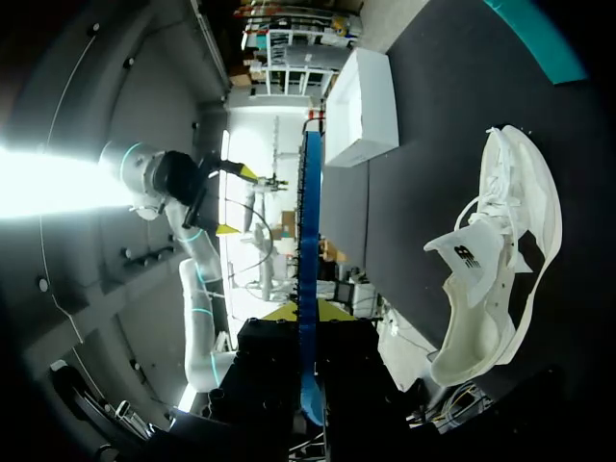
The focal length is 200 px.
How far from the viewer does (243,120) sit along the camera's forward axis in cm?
451.4

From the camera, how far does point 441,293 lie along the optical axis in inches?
11.48

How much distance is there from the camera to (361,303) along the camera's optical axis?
6.229 feet

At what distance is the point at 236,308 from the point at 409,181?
495.2cm

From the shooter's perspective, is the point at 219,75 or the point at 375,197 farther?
the point at 219,75

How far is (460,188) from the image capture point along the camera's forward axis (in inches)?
9.96

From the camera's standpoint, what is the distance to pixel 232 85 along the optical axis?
4112 mm

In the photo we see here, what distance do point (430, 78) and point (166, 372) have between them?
4.619m

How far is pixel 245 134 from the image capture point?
179.36 inches

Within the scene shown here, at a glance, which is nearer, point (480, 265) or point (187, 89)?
point (480, 265)

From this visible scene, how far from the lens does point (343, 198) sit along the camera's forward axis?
0.891 m

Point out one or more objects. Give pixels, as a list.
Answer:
- insole (308,221)

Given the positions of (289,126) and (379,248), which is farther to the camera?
(289,126)

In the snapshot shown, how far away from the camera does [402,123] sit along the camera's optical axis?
398 millimetres

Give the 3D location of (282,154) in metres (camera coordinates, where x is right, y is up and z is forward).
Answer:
(-0.552, 1.477, 3.951)

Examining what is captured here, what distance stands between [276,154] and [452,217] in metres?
4.060

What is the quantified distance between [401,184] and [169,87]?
4.206m

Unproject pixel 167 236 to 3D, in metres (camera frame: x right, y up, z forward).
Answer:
(-2.718, -0.177, 3.235)
